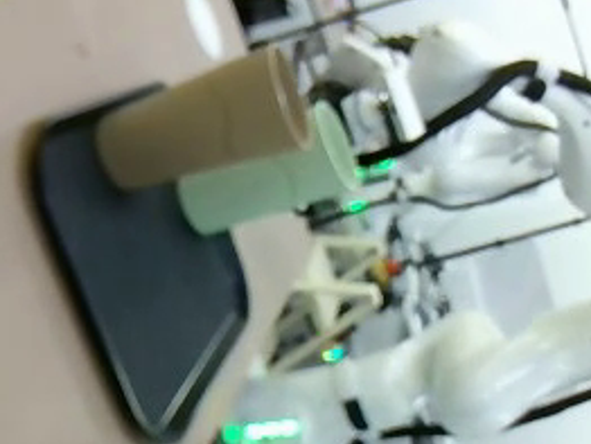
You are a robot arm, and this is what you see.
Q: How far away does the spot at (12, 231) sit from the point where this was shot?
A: 505 millimeters
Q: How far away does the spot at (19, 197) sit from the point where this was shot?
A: 525 millimeters
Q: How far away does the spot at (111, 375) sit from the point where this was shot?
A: 574 millimeters
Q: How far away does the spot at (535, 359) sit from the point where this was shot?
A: 1030 millimeters
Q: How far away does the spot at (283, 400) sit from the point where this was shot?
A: 1152 millimeters
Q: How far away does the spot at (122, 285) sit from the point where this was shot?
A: 625 millimeters
